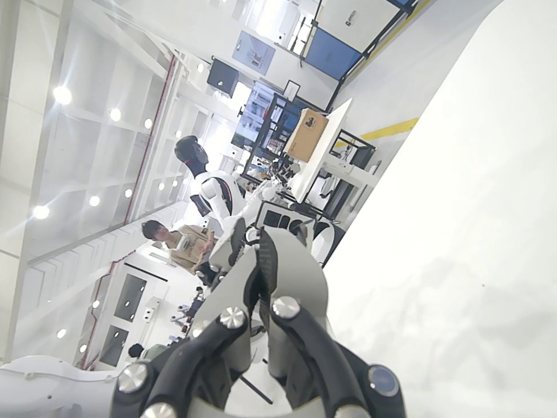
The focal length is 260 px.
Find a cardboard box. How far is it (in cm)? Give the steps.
Position in the image: (304, 138)
Opposite edges: (295, 158), (316, 112)
Span in the image = √((316 − 295)² + (158 − 112)²) = 51 px
Physical span ≈ 33.3 cm
Distance = focal length × physical span ÷ span in the image = 260 × 33.3 ÷ 51 = 169.8 cm
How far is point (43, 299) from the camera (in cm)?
383.0
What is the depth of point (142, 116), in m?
4.416
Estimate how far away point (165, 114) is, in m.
4.478
